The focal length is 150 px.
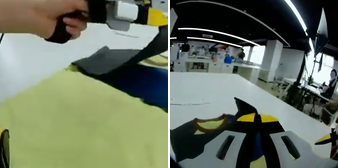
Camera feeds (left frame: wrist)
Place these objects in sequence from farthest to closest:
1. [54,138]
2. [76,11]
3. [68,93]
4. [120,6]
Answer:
[68,93] > [54,138] > [76,11] > [120,6]

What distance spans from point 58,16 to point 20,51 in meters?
0.508

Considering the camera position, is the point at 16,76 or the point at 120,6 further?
the point at 16,76

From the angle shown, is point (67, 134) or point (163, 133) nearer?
point (163, 133)

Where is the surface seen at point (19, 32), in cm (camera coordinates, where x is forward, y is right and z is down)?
(19.0, -9.0, -6.8)

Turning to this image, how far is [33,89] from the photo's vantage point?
36.4 cm

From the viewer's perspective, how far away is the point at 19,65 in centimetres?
49.8

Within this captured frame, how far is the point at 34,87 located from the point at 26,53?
0.926 feet

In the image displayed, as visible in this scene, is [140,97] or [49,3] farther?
[140,97]

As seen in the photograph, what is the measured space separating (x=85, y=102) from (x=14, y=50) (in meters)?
0.514

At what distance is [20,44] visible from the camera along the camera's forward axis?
0.733m

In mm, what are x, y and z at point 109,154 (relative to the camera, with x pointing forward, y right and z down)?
(197, 33, 99)

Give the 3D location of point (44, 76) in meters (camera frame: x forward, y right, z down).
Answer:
(0.408, -0.106, -0.018)

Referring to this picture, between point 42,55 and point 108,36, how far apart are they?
279 millimetres

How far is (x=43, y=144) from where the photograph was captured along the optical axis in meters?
0.227

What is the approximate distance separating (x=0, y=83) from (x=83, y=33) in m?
0.440

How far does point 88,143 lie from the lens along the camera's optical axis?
0.218 metres

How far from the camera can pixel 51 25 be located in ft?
0.633

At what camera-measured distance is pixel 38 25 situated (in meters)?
0.185

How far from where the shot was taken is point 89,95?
313mm

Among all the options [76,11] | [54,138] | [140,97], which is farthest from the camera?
[140,97]

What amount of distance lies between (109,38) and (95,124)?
43.7 cm

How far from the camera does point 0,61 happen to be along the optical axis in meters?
0.567
